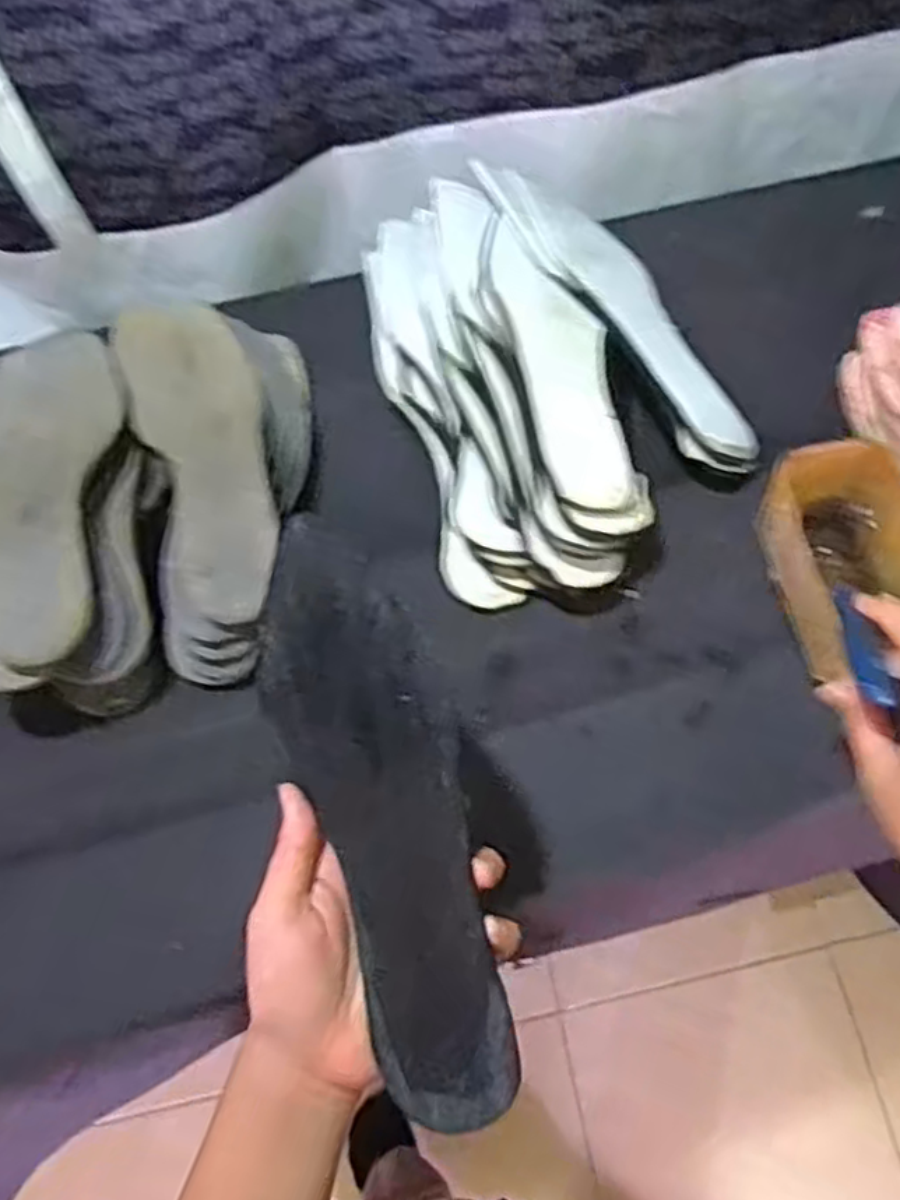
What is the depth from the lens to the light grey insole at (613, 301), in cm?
60.7
